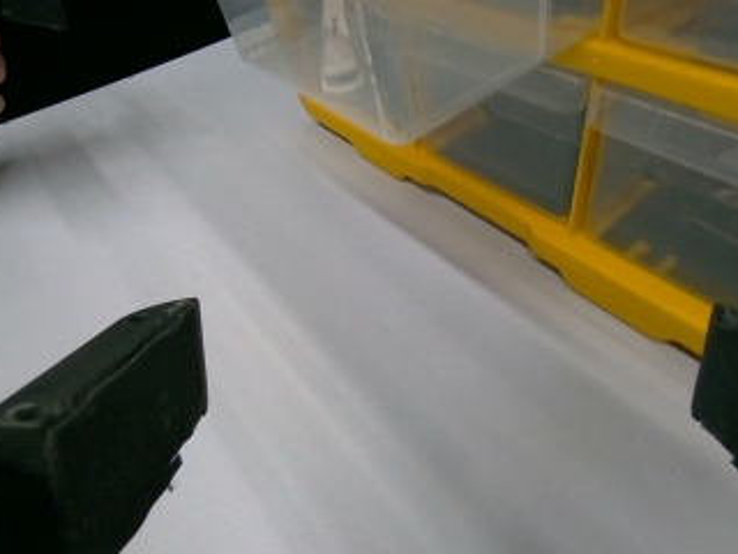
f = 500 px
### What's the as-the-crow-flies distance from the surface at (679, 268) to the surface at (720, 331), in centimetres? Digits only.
15.1

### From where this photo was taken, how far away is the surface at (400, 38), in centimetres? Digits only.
14.0

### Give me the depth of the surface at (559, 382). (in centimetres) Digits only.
21.8

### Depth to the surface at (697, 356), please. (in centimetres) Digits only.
21.5

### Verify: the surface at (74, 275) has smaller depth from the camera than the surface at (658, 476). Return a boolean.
False

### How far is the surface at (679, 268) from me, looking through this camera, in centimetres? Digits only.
20.9

